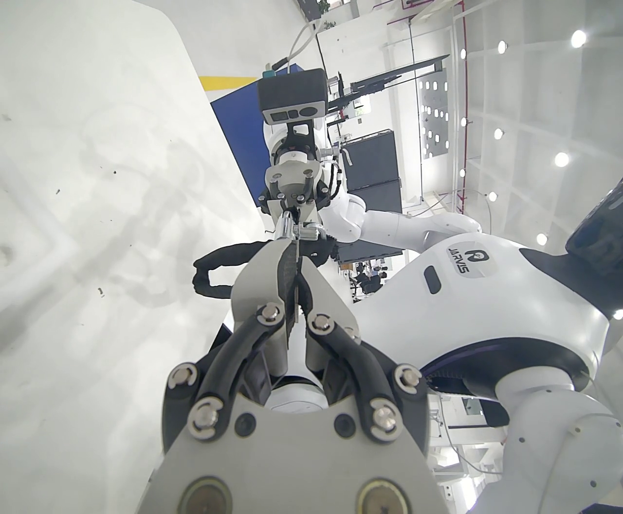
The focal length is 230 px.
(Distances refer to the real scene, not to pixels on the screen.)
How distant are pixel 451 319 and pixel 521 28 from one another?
597.7 cm

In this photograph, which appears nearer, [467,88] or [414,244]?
[414,244]

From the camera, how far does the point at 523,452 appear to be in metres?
0.226

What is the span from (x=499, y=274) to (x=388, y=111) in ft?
21.358

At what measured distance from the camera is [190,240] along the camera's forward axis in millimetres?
439

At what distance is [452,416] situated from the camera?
4522 mm

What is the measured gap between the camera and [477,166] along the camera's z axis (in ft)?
17.778

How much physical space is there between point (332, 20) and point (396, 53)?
171.1 centimetres

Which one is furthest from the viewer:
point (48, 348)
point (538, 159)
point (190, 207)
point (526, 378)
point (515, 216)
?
point (515, 216)

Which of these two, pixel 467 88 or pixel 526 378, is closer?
pixel 526 378

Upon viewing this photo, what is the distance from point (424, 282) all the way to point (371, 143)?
144.75 inches

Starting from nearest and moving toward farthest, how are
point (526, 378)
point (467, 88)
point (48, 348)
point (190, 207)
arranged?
point (48, 348), point (526, 378), point (190, 207), point (467, 88)

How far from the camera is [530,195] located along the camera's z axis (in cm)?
407.4

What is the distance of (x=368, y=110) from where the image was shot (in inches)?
213.12

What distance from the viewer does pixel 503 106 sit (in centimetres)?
420.5

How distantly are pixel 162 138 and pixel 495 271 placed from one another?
0.606 meters

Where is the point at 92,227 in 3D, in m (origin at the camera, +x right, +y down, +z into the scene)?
(-0.256, -0.041, 0.277)

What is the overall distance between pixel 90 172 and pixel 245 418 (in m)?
0.373

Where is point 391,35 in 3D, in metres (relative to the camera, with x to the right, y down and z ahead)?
(2.207, -5.322, 5.138)

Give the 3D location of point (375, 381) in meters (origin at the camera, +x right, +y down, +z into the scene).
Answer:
(0.023, 0.036, 0.068)

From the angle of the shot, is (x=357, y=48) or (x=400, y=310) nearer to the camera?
(x=400, y=310)

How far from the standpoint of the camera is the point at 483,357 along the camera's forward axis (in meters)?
0.323

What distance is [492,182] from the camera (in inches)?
198.66
